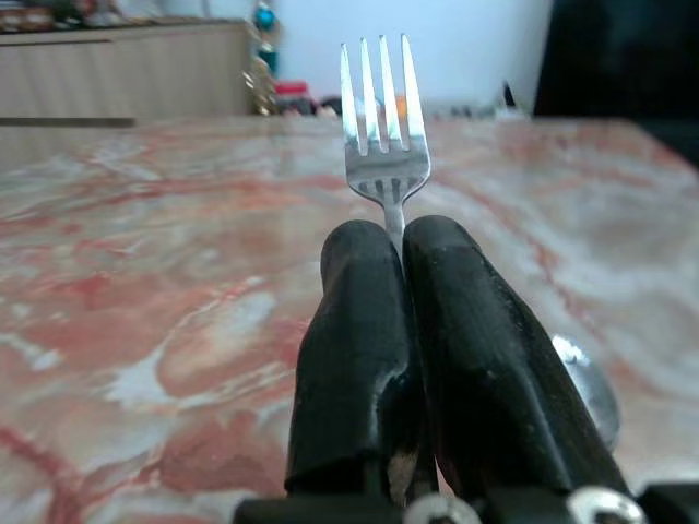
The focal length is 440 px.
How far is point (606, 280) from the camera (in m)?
0.315
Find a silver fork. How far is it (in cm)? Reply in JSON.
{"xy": [387, 169], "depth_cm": 11.8}
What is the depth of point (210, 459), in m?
0.198
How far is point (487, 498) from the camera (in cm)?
5.9
